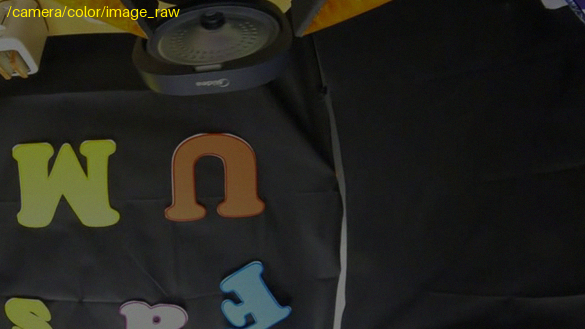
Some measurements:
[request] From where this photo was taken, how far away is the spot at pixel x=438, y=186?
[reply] 73.2 cm
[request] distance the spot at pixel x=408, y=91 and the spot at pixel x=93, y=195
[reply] 98.9 cm
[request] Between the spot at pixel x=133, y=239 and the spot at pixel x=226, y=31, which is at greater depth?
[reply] the spot at pixel x=133, y=239
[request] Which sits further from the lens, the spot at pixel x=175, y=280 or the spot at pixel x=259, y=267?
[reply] the spot at pixel x=259, y=267
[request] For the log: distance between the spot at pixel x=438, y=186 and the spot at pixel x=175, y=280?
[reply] 83.4 cm
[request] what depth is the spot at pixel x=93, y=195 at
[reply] 68.9 cm
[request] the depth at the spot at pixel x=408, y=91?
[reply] 78.2 cm
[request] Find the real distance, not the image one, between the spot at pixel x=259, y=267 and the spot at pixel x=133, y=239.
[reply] 42.8 cm
